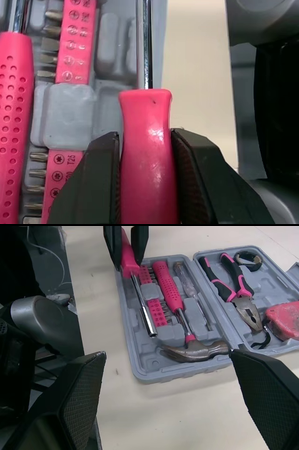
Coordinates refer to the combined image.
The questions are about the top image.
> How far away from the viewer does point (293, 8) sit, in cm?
26.4 cm from the camera.
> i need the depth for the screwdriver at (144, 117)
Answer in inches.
3.4 in or so.
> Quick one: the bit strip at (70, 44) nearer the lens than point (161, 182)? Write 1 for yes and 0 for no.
0
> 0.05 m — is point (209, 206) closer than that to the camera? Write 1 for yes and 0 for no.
0
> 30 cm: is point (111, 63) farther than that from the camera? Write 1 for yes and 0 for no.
0
